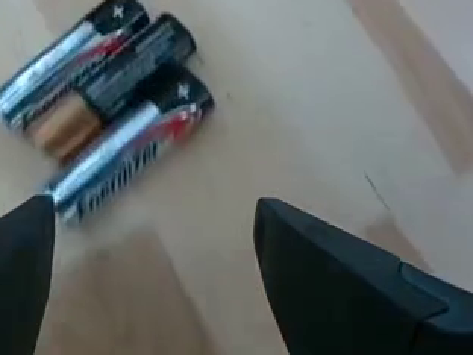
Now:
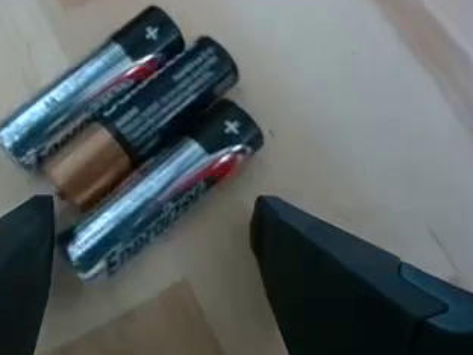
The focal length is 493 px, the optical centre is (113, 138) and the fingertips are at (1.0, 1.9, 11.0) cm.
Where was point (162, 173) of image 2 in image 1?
[127, 132]
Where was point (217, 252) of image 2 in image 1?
[177, 200]
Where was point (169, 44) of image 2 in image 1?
[135, 21]
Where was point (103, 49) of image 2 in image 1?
[77, 27]
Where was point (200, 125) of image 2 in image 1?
[159, 90]
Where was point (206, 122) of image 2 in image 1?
[164, 87]
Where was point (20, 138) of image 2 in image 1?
[9, 106]
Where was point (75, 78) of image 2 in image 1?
[54, 52]
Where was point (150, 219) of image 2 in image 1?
[115, 170]
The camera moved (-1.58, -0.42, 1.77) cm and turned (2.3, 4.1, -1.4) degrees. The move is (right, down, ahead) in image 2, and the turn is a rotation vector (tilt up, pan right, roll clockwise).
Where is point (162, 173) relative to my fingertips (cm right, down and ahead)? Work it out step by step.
Match in image 1: (127, 132)
Lens distortion: small
Corrected for the turn = (127, 132) rotated by (-2.3, -4.1, 1.4) degrees = (92, 152)
Parallax in x = 92 − 162 = -70 px
Pixels from centre = 92 − 113 = -21 px
Depth = (focal length × move right − pixels from centre × move ahead) ÷ parallax = (493 × (-1.58) − (-21) × 1.77) ÷ (-70) = (-778.94 − (-37.17)) ÷ (-70) = -741.77 ÷ (-70) = 10.6 cm
Right of the camera = (x − centre x) × depth ÷ focal length = (162 − 113) × 10.6 ÷ 493 = 1.1 cm
Down from the camera = (y − centre y) × depth ÷ focal length = (173 − 138) × 10.6 ÷ 493 = 0.8 cm
Offset = (right, down, depth) − fingertips = (1.1, 0.8, 10.6) − (1.0, 1.9, 11.0) = (0.1, -1.1, -0.4) cm
Would closing now pinch that exact spot? maybe
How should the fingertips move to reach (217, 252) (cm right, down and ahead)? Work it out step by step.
Match in image 1: (177, 200)
Lens distortion: small
Corrected for the turn = (177, 200) rotated by (-2.3, -4.1, 1.4) degrees = (140, 221)
Parallax in x = 140 − 217 = -77 px
Pixels from centre = 140 − 113 = 27 px
Depth = (focal length × move right − pixels from centre × move ahead) ÷ parallax = (493 × (-1.58) − 27 × 1.77) ÷ (-77) = (-778.94 − 47.79) ÷ (-77) = -826.73 ÷ (-77) = 10.7 cm
Right of the camera = (x − centre x) × depth ÷ focal length = (217 − 113) × 10.7 ÷ 493 = 2.3 cm
Down from the camera = (y − centre y) × depth ÷ focal length = (252 − 138) × 10.7 ÷ 493 = 2.5 cm
Offset = (right, down, depth) − fingertips = (2.3, 2.5, 10.7) − (1.0, 1.9, 11.0) = (1.3, 0.6, -0.3) cm
Would closing now pinch that exact spot? yes
